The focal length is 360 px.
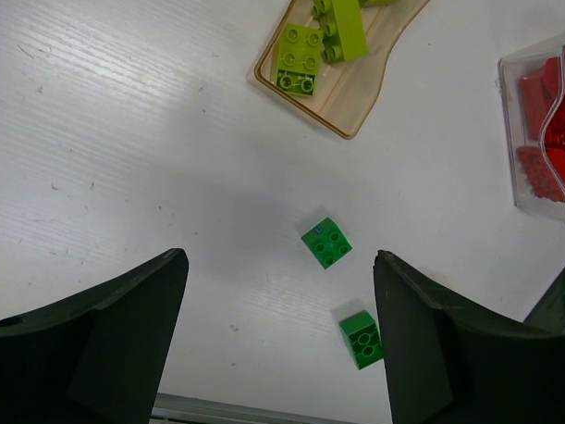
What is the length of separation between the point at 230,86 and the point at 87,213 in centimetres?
14.8

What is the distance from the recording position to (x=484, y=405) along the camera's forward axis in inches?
2.41

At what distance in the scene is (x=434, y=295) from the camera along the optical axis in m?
0.093

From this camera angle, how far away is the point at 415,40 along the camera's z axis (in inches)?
12.02

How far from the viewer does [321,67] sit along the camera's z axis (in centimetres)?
29.2

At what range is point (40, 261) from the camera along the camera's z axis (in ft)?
0.925

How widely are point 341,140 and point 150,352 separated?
245mm

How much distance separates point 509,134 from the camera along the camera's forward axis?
35.3 centimetres

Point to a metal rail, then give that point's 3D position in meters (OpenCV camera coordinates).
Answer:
(270,421), at (-0.013, 0.222, 0.378)

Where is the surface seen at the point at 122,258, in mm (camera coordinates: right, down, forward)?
(-131, 38, 296)

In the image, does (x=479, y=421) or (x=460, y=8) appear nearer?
(x=479, y=421)

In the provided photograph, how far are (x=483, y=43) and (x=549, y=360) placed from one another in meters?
0.354

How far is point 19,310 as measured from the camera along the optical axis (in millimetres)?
288

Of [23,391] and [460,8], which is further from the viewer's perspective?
[460,8]

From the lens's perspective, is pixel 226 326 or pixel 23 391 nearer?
pixel 23 391

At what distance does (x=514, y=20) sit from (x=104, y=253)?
408 mm

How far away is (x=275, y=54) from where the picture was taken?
10.56 inches

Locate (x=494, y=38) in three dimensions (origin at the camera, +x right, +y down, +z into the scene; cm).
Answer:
(19.0, -15.5, 32.2)
